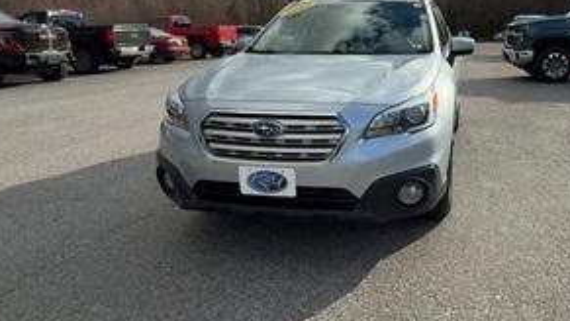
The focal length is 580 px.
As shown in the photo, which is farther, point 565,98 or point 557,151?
point 565,98

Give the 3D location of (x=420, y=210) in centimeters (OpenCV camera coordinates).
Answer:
(81, 29, 337)

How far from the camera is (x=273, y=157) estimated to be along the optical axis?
3.35 meters

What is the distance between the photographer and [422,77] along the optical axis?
3.68m

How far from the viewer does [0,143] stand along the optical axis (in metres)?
7.52

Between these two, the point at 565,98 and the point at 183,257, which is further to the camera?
the point at 565,98

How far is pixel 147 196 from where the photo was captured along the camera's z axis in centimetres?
503

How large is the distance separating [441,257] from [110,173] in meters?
3.49

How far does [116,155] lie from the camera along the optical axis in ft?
21.6

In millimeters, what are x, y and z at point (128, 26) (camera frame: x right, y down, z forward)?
(-4785, -4253, 19015)

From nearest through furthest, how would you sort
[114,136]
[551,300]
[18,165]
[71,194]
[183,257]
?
[551,300] < [183,257] < [71,194] < [18,165] < [114,136]

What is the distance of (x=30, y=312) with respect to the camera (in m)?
3.26

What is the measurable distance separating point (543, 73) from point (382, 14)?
8.70 meters

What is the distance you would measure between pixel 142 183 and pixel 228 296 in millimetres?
2448

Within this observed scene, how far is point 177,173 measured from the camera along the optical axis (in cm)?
367

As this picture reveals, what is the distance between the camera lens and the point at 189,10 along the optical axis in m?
49.9

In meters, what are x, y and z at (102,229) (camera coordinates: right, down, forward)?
(-1.24, 0.47, 4.36)

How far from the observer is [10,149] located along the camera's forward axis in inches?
281

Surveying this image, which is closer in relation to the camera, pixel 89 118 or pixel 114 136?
pixel 114 136

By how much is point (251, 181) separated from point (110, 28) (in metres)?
16.0

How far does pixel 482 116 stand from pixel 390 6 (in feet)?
12.7

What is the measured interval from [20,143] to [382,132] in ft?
18.1

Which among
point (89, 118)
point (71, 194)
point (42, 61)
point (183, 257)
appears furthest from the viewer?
point (42, 61)
